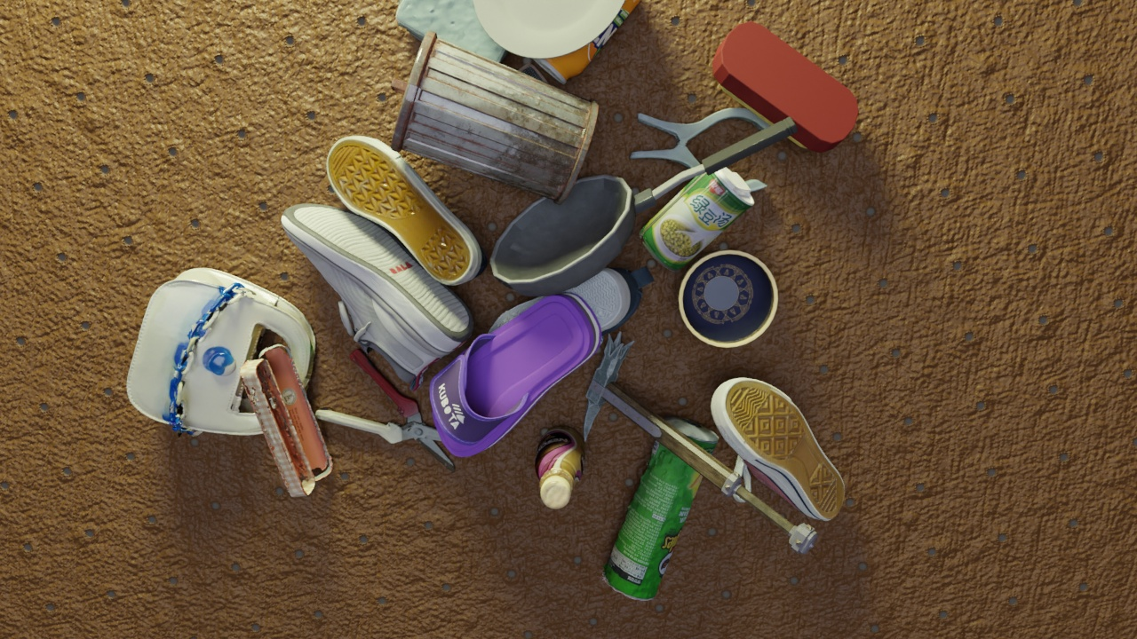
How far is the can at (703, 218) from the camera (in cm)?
92.4
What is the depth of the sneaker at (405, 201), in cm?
94.9
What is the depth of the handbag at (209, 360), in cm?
98.4
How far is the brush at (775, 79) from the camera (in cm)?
91.4
